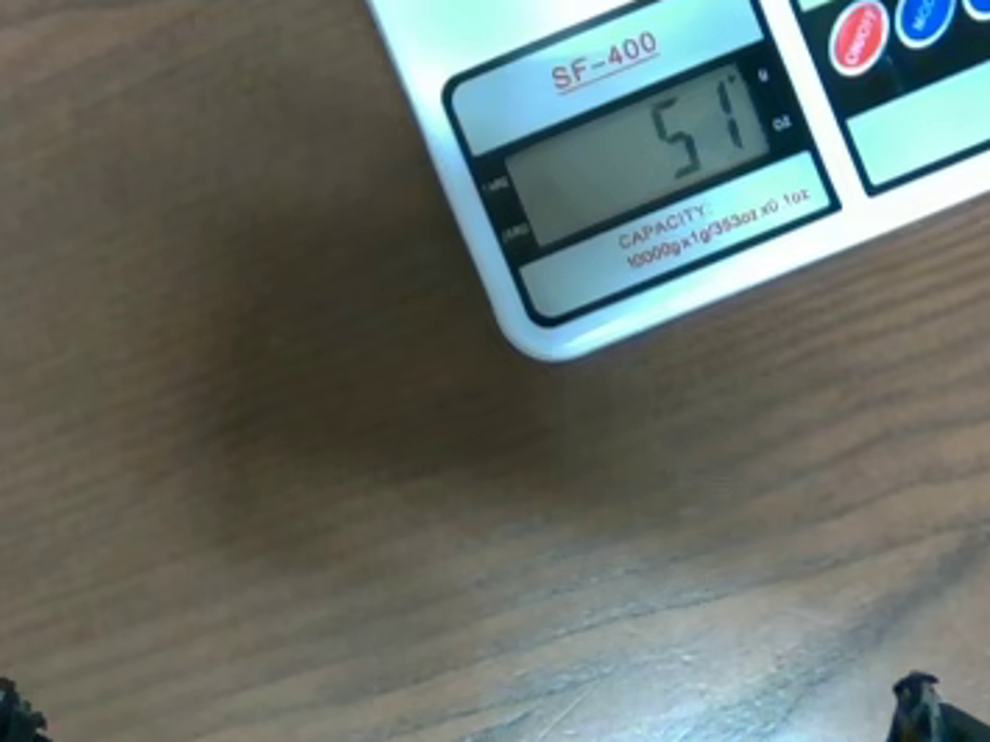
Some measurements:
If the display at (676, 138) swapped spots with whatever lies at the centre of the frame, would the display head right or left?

left

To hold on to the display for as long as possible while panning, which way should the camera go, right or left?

right

